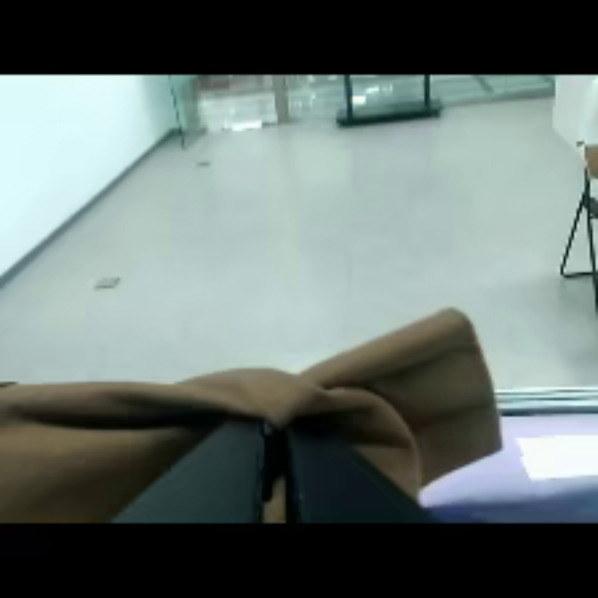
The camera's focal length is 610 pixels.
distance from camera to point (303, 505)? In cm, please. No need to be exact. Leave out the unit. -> 13
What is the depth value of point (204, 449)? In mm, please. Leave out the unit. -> 146
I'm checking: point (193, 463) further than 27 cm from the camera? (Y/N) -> N.
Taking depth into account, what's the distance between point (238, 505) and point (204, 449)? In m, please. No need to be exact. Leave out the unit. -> 0.02
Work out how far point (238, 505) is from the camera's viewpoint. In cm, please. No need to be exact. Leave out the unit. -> 13
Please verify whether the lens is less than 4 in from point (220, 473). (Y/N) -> N.
